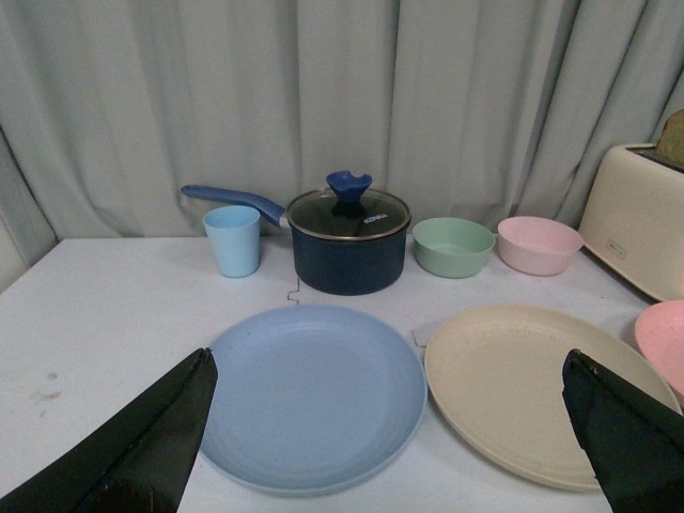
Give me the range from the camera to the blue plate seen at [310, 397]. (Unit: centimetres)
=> 42.0 cm.
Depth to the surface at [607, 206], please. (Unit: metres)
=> 0.620 m.
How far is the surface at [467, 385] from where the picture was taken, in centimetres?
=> 42.3 cm.
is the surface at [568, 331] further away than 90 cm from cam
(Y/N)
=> N.
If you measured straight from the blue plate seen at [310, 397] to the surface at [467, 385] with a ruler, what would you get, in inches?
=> 6.2 in.
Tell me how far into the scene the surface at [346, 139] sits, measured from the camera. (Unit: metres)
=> 0.599 m.
